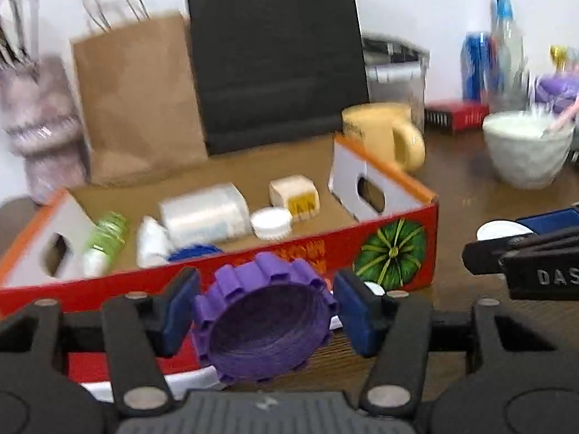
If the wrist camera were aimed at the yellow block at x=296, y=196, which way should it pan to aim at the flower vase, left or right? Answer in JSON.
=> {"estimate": "left"}
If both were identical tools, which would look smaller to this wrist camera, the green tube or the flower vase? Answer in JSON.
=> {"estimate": "the flower vase"}
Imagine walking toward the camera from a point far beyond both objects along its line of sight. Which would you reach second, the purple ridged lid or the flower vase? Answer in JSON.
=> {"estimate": "the purple ridged lid"}
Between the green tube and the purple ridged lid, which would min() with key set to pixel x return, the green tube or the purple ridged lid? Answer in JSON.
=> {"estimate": "the green tube"}
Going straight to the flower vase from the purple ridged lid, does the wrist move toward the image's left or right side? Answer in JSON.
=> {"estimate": "left"}
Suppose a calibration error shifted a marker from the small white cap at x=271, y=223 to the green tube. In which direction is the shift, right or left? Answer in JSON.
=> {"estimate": "left"}
